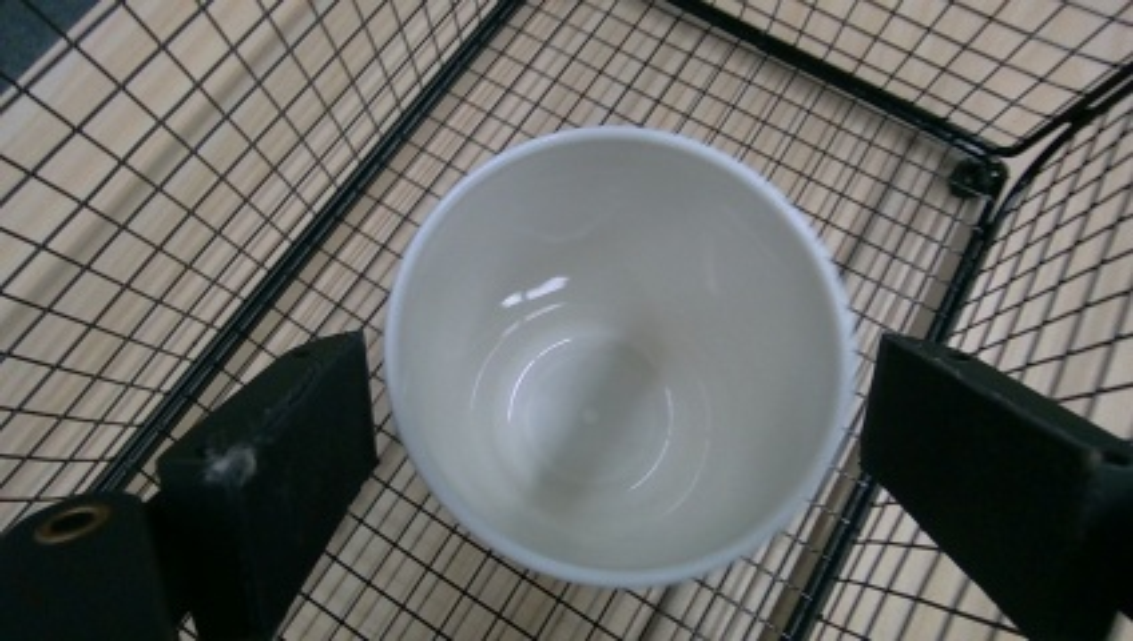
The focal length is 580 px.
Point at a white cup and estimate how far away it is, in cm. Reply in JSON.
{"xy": [615, 447], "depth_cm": 17.9}
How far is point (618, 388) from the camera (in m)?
0.184
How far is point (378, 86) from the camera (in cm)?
22.7
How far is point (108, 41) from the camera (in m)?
0.232
